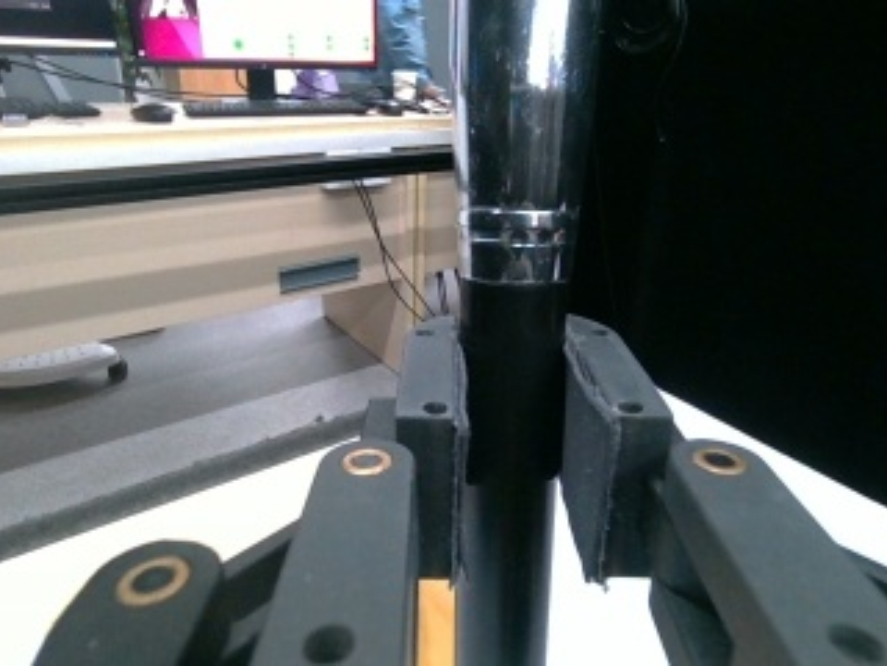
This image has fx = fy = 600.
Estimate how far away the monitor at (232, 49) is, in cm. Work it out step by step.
Real size ≈ 58.9 cm
Endpoints: (134, 49), (375, 49)
Size in pixels = 375 - 134 = 241 px
Distance from the camera = focal length · real size / size in pixels = 600 · 58.9 / 241 = 146.6 cm
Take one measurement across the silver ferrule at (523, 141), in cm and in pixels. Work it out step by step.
Real size ≈ 2.0 cm
Endpoints: (455, 141), (589, 141)
Size in pixels = 589 - 455 = 134 px
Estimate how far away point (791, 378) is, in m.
1.222
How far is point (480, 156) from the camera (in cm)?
8.8
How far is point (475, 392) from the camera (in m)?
0.099
